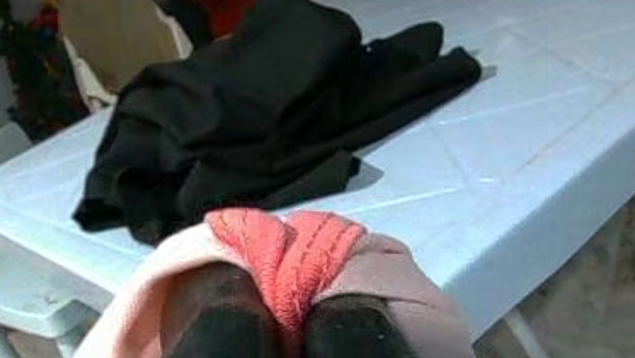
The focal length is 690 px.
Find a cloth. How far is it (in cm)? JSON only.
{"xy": [252, 121], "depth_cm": 47.5}
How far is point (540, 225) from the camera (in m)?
0.341
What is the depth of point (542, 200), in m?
0.344
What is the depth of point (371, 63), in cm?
51.9
